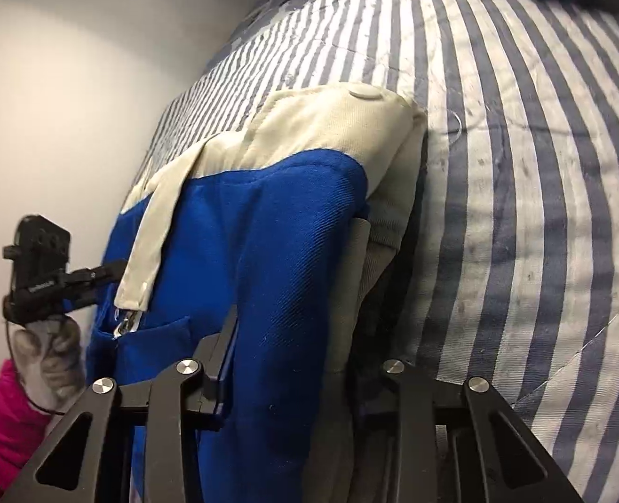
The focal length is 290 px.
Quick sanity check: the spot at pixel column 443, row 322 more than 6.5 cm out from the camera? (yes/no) Yes
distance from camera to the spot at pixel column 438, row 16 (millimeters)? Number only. 183
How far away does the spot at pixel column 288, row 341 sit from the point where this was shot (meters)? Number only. 0.077
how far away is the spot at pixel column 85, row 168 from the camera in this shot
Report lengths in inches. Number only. 18.3
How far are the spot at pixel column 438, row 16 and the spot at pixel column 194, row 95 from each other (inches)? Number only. 21.9
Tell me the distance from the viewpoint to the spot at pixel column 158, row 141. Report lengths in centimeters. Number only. 57.7
